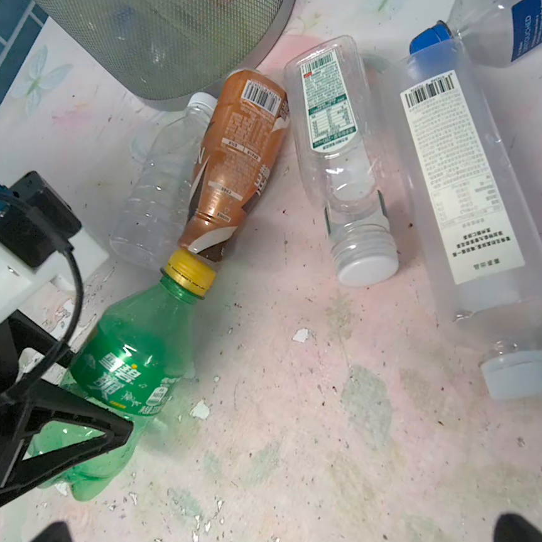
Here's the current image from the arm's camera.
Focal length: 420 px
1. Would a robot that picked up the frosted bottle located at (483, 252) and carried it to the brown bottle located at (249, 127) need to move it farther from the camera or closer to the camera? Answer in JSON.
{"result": "farther"}
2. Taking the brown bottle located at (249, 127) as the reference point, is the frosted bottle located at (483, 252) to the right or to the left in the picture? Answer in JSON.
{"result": "right"}
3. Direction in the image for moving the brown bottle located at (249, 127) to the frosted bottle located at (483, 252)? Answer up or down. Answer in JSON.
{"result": "down"}
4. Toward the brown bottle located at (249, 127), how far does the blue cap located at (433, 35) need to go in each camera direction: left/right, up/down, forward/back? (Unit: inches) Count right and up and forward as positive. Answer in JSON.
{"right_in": -5.0, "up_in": -1.9, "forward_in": 1.0}
